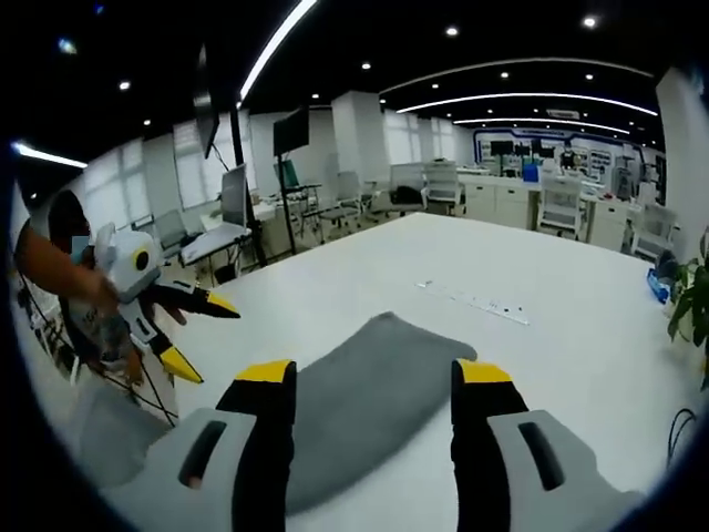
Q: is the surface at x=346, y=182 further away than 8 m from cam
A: No
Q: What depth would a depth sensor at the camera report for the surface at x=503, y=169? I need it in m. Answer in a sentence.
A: I'd say 5.01 m.
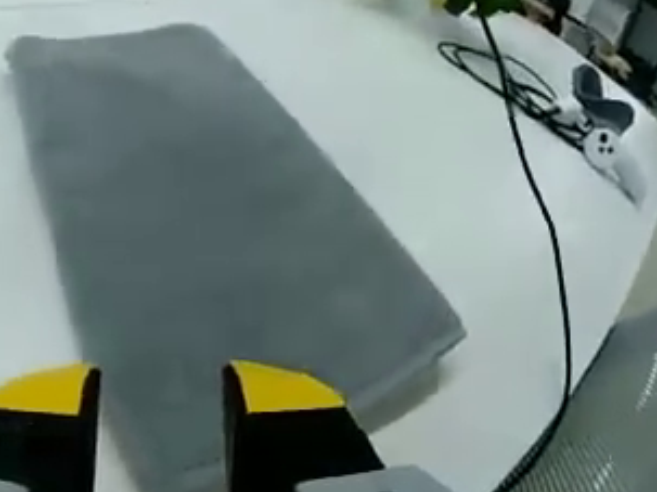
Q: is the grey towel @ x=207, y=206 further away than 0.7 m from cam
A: No
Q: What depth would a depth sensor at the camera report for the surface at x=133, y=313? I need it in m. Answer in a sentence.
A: I'd say 0.21 m.
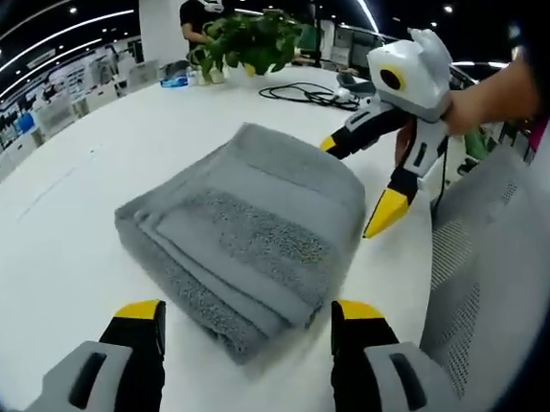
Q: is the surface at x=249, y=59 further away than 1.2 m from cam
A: No
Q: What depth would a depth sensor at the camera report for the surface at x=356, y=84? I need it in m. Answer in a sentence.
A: I'd say 0.56 m.
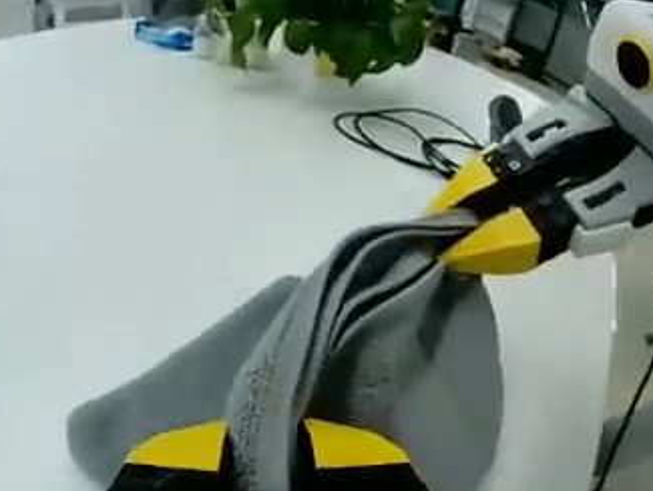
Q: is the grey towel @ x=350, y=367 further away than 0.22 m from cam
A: No
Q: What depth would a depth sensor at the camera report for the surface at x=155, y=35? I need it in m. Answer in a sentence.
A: I'd say 0.77 m.
